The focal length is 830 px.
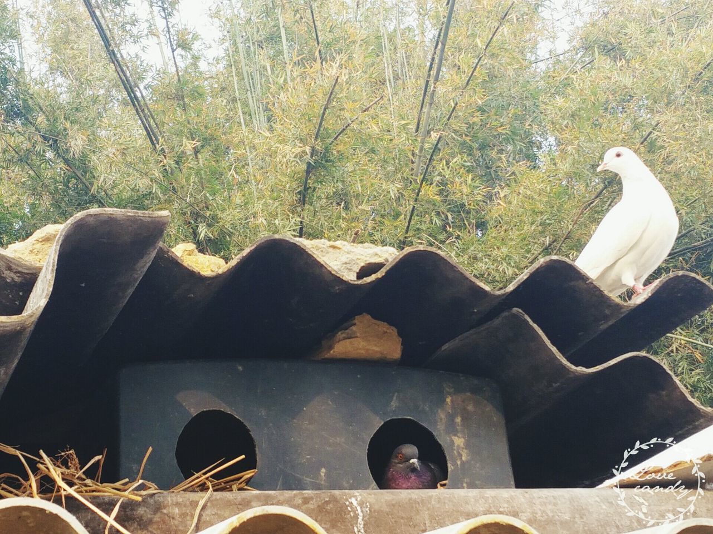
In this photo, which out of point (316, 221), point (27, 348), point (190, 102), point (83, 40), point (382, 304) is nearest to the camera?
point (27, 348)

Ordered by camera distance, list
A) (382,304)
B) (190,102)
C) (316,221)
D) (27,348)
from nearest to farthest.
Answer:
(27,348), (382,304), (316,221), (190,102)

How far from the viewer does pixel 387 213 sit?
4.11 metres

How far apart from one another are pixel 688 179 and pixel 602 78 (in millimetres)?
779

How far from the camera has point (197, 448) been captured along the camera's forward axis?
3.05 m

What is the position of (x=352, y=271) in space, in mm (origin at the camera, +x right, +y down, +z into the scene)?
(-12, 13, 2307)

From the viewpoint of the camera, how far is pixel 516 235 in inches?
156

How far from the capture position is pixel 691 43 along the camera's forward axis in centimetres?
464

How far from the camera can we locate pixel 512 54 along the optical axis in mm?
5215

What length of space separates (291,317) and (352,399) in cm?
32

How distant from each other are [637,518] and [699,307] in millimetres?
711

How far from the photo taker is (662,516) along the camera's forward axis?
206 centimetres

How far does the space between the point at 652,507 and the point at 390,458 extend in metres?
1.34

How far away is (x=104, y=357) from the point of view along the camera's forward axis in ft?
7.34

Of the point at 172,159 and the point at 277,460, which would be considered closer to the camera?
the point at 277,460

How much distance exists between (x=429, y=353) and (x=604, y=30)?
14.8 ft

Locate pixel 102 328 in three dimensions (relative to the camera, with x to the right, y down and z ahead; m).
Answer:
(-0.60, 0.14, 1.94)

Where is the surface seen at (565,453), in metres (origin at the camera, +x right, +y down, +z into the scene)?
(0.72, 0.64, 2.86)

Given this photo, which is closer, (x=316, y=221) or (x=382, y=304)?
(x=382, y=304)

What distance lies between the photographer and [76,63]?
5.42 meters

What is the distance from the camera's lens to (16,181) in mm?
4359

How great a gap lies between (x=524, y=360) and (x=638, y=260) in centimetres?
127

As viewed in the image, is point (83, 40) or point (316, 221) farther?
point (83, 40)
